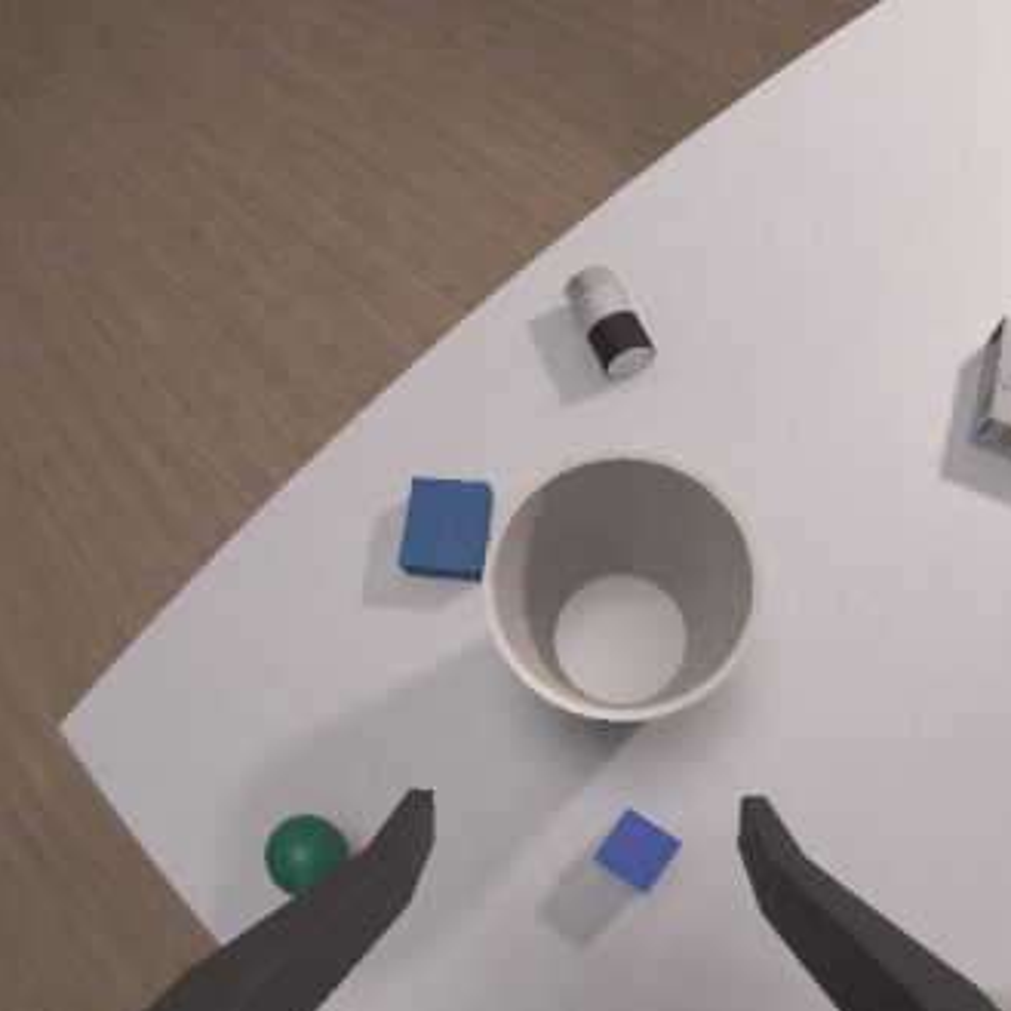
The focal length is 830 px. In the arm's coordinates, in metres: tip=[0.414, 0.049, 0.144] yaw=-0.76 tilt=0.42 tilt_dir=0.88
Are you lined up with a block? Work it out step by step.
Block: at (637, 852)
Going straight down, the gripper lands at: (600, 809)
Error right in the picture ≈ 0.014 m
Error up in the picture ≈ -0.017 m
Picture right, in the arm's axes = (cos(yaw), sin(yaw)) = (cos(-0.76), sin(-0.76)) = (0.725, -0.689)
Picture up, in the arm's axes = (-sin(yaw), cos(yaw)) = (0.689, 0.725)
Move = error right * picture right + error up * picture up = 0.014 * (0.725, -0.689) + (-0.017) * (0.689, 0.725) = (-0.002, -0.022) m
New position = tip + move = (0.414, 0.049) + (-0.002, -0.022) = (0.412, 0.027) m
Length of the move = sqrt((-0.002)^2 + (-0.022)^2) = 0.022 m
Lined up (within 0.02 m)? 0.022 >= 0.02, so no
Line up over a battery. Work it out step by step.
Battery: at (609, 321)
Going straight down, the gripper lands at: (600, 809)
Error right in the picture ≈ 0.000 m
Error up in the picture ≈ 0.214 m
Picture right, in the arm's axes = (cos(yaw), sin(yaw)) = (cos(-0.76), sin(-0.76)) = (0.725, -0.689)
Picture up, in the arm's axes = (-sin(yaw), cos(yaw)) = (0.689, 0.725)
Move = error right * picture right + error up * picture up = 0.000 * (0.725, -0.689) + 0.214 * (0.689, 0.725) = (0.147, 0.155) m
New position = tip + move = (0.414, 0.049) + (0.147, 0.155) = (0.561, 0.204) m
Length of the move = sqrt(0.147^2 + 0.155^2) = 0.214 m
Lined up before moving (within 0.02 m)? 0.214 >= 0.02, so no
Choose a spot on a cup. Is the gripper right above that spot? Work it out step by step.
Cup: at (622, 585)
Going straight down, the gripper lands at: (600, 809)
Error right in the picture ≈ 0.007 m
Error up in the picture ≈ 0.095 m
Picture right, in the arm's axes = (cos(yaw), sin(yaw)) = (cos(-0.76), sin(-0.76)) = (0.725, -0.689)
Picture up, in the arm's axes = (-sin(yaw), cos(yaw)) = (0.689, 0.725)
Move = error right * picture right + error up * picture up = 0.007 * (0.725, -0.689) + 0.095 * (0.689, 0.725) = (0.071, 0.064) m
New position = tip + move = (0.414, 0.049) + (0.071, 0.064) = (0.485, 0.113) m
Length of the move = sqrt(0.071^2 + 0.064^2) = 0.096 m
Lined up (within 0.02 m)? 0.096 >= 0.02, so no
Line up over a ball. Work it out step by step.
Ball: at (302, 852)
Going straight down, the gripper lands at: (600, 809)
Error right in the picture ≈ -0.115 m
Error up in the picture ≈ -0.024 m
Picture right, in the arm's axes = (cos(yaw), sin(yaw)) = (cos(-0.76), sin(-0.76)) = (0.725, -0.689)
Picture up, in the arm's axes = (-sin(yaw), cos(yaw)) = (0.689, 0.725)
Move = error right * picture right + error up * picture up = -0.115 * (0.725, -0.689) + (-0.024) * (0.689, 0.725) = (-0.100, 0.062) m
New position = tip + move = (0.414, 0.049) + (-0.100, 0.062) = (0.314, 0.111) m
Length of the move = sqrt((-0.100)^2 + 0.062^2) = 0.118 m
Lined up before moving (within 0.02 m)? 0.118 >= 0.02, so no
